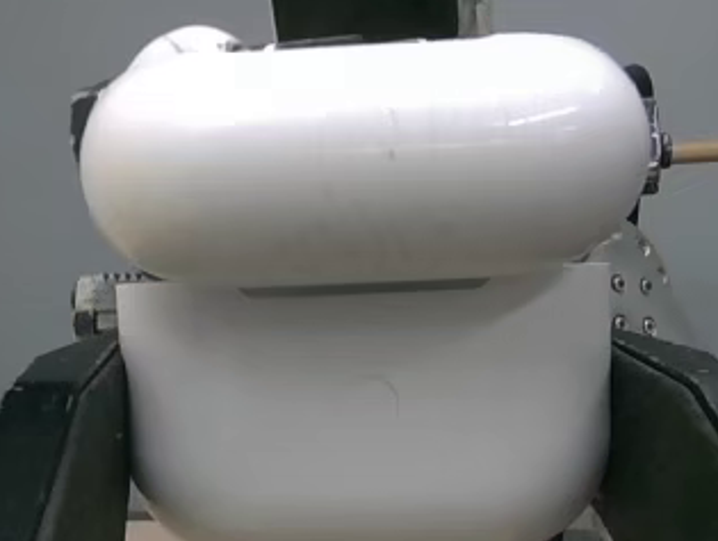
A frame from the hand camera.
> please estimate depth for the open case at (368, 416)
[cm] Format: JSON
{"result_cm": 8.8}
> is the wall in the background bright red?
No, the wall in the background is grey.
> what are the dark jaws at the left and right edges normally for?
They're gripper fingers, used for grasping and holding objects.
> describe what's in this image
A glossy white rounded case with its lid tilted open sits between two dark gripper fingers, with metal hardware and a plain grey wall behind it.
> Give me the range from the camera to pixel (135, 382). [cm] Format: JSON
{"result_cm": 9.0}
